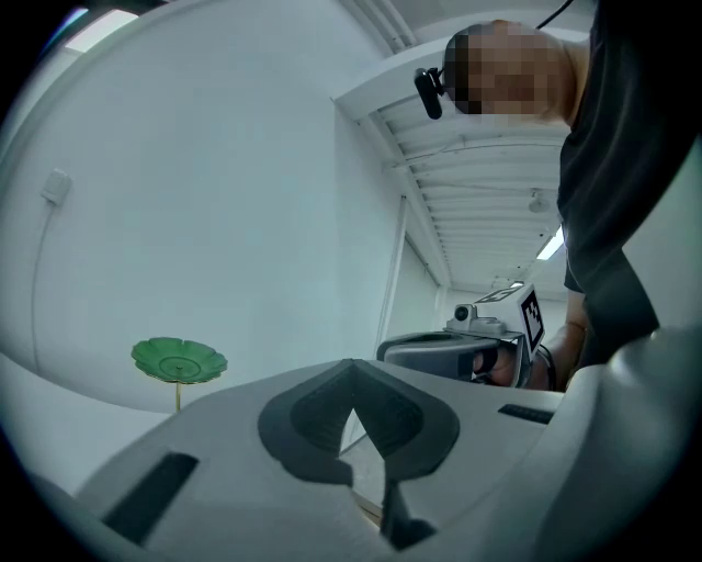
the surface at (445,170) to the surface at (305,295) dist: 1.771 meters.
distance from camera to the surface at (269,308): 0.649 meters.
the surface at (495,265) range from camera: 2.880 meters.
distance camera to the surface at (233,259): 0.523 meters.
d_depth(the surface at (445,170), the surface at (353,201)): 0.351 meters.
the surface at (305,295) observed depth: 0.793 meters.
lens-to-surface at (498,345) distance: 0.114 meters.
